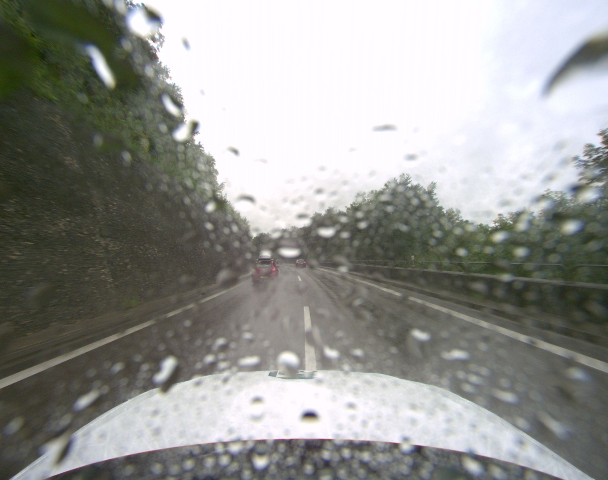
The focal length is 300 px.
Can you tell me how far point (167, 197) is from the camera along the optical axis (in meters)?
15.2

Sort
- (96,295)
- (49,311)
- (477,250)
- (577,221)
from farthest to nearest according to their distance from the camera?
(477,250) → (577,221) → (96,295) → (49,311)

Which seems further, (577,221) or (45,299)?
(577,221)

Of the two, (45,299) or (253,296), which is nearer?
(45,299)

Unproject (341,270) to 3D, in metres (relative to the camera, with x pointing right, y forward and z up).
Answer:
(3.99, 32.55, -3.35)

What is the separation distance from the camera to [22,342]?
5.12m

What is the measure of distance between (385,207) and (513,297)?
32.3m

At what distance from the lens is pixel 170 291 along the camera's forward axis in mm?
12015

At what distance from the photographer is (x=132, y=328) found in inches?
260

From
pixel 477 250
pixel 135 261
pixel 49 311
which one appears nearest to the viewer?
pixel 49 311

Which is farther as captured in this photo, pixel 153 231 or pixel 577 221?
pixel 577 221

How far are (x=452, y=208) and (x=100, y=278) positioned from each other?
3325cm

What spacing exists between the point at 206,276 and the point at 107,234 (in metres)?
8.33

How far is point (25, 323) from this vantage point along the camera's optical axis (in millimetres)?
5528

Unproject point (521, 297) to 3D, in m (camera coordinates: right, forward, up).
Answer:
(5.55, 7.91, -1.47)

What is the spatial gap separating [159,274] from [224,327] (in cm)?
657

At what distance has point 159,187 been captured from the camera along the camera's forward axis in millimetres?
14695

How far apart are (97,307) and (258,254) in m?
11.8

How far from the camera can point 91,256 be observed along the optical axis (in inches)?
320

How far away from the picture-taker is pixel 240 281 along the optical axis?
1827 cm

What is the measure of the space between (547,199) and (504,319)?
12.7 m

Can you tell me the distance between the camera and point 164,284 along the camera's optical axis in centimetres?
1180

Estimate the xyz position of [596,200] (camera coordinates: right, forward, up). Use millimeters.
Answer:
(11226, 12258, 1447)
